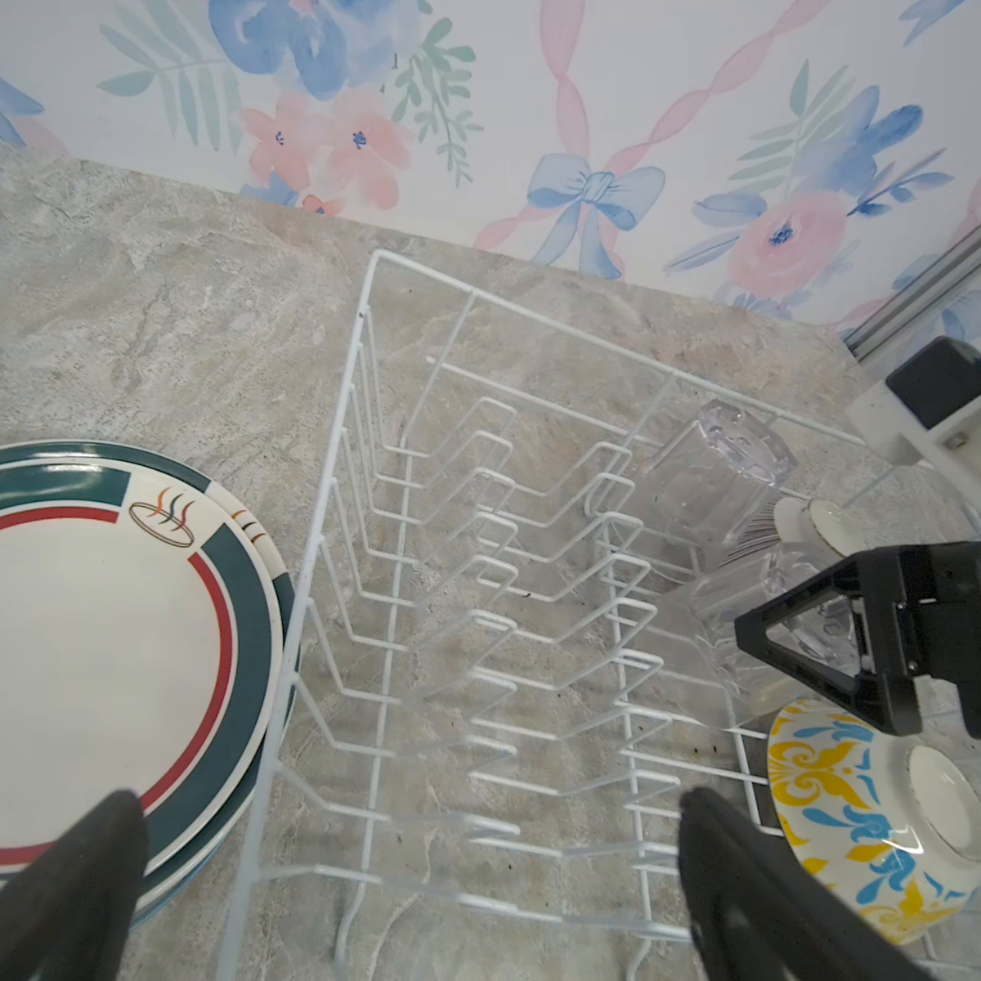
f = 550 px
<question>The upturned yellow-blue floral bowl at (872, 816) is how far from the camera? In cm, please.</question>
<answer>The upturned yellow-blue floral bowl sits about 28.8 cm away.</answer>
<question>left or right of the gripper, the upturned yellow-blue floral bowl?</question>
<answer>The answer is right.</answer>
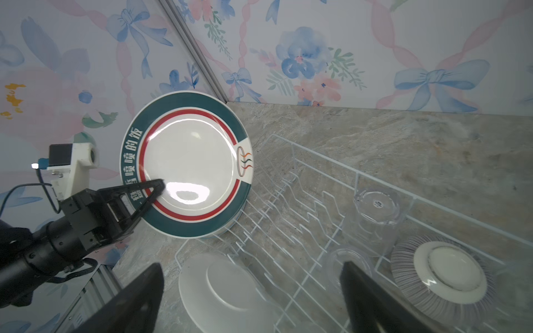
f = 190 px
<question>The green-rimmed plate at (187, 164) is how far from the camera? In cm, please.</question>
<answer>The green-rimmed plate at (187, 164) sits about 29.2 cm away.</answer>
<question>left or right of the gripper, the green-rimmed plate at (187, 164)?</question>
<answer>The answer is left.</answer>
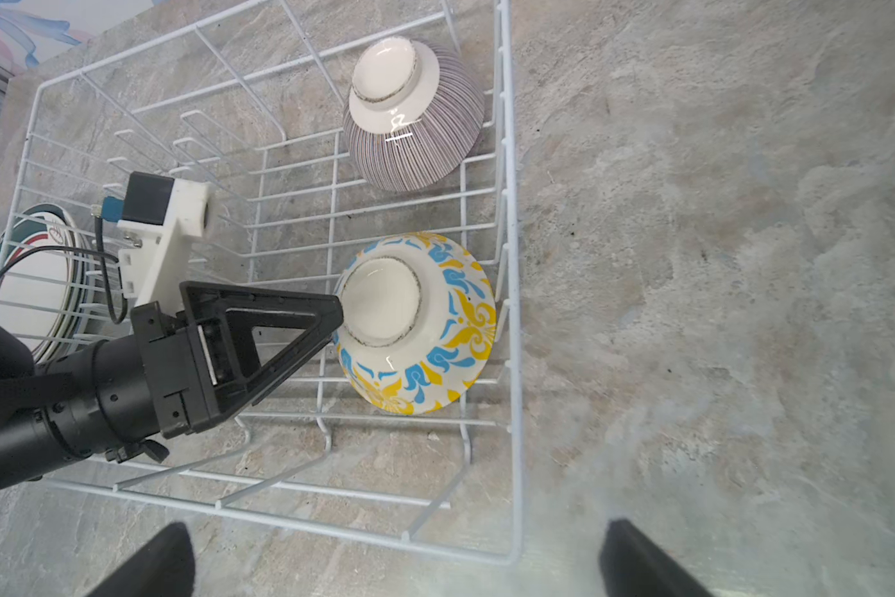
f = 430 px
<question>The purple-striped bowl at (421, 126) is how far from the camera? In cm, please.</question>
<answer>The purple-striped bowl at (421, 126) sits about 29.3 cm away.</answer>
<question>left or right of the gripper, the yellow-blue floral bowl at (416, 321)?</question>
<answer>The answer is right.</answer>
